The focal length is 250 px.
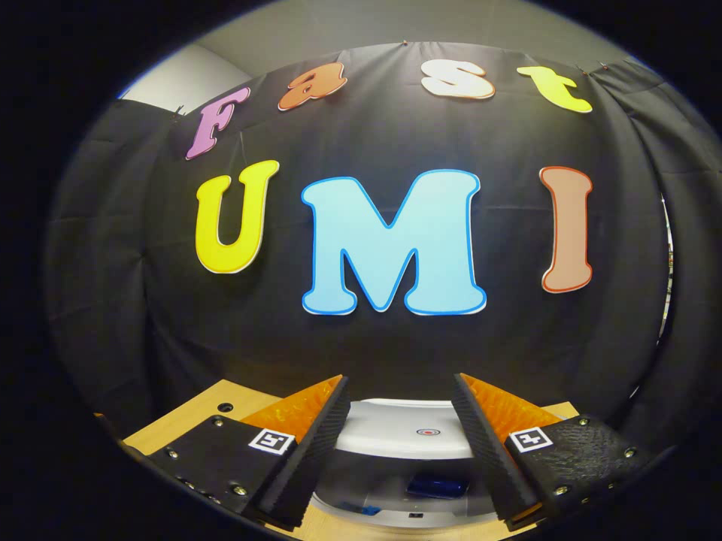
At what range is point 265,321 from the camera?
1.711ft

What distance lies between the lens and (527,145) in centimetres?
34.1

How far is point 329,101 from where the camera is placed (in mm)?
462

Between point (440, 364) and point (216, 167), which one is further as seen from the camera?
point (216, 167)

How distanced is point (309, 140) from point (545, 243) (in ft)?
1.854

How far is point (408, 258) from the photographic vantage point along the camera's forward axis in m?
0.401

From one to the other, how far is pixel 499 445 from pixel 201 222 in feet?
2.395

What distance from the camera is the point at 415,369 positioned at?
44.4 cm

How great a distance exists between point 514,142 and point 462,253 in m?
0.305

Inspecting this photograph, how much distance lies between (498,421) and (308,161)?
55.4 cm

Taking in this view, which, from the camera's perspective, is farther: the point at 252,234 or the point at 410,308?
the point at 252,234

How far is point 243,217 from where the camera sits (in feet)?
1.657

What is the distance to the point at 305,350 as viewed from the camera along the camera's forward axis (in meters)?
0.504

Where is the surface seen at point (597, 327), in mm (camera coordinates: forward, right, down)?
(345, 558, 154)

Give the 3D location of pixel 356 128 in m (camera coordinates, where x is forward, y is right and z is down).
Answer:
(0.440, -0.024, -0.353)

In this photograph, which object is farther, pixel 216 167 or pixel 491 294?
pixel 216 167

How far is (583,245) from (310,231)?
0.573 m

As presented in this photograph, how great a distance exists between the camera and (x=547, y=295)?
0.370 meters

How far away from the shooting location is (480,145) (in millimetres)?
371

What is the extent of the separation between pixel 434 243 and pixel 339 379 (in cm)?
31.5

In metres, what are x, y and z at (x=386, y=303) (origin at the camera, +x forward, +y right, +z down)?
(0.421, 0.044, 0.066)
